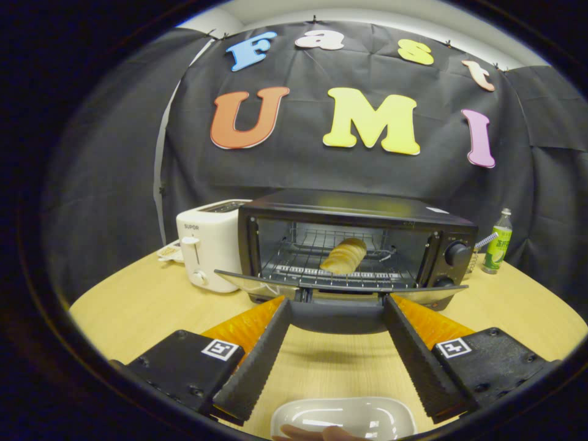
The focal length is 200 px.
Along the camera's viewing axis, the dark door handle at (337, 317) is 13 cm out.
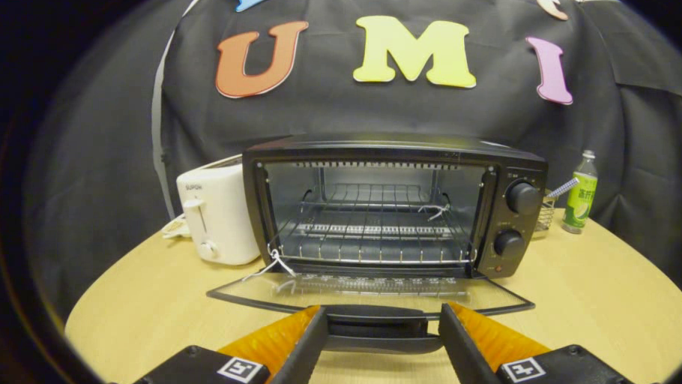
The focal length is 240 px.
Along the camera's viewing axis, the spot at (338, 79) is 60 cm out.
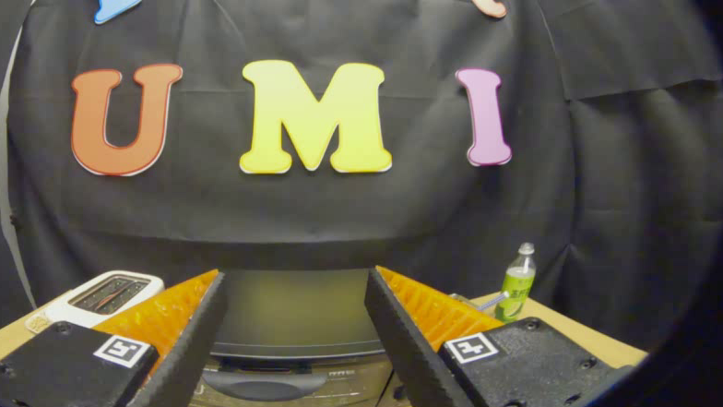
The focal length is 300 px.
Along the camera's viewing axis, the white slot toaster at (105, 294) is 29 cm out.
